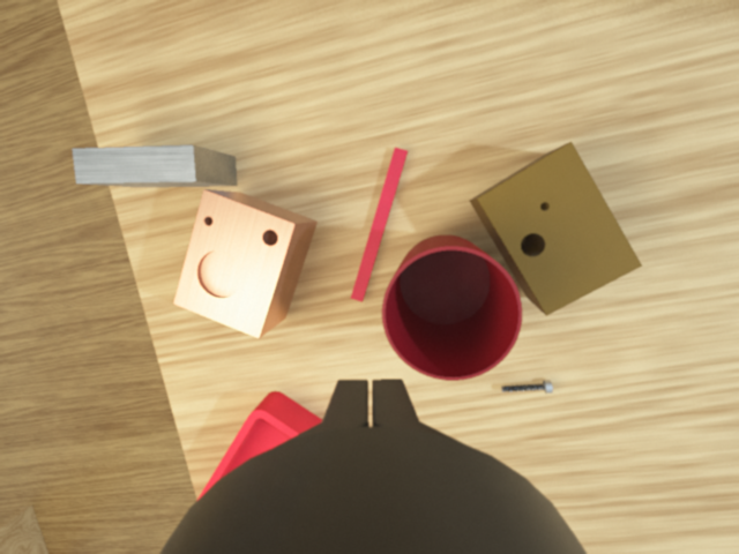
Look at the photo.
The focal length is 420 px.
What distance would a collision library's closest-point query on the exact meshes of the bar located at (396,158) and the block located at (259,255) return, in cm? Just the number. 4.7
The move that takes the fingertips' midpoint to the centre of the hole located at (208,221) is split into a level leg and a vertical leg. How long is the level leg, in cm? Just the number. 15.6
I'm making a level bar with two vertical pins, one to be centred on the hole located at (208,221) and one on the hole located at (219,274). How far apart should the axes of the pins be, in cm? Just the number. 4.1
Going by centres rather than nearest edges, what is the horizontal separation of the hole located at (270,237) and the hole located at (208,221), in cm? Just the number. 4.9
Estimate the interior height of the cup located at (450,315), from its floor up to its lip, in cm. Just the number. 11.4
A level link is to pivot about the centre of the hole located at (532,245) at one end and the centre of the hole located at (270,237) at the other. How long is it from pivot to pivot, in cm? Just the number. 18.5
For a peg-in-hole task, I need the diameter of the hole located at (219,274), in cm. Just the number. 3.7
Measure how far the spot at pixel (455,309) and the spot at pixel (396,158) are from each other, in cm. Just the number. 13.5
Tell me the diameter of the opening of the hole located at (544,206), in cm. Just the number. 0.6
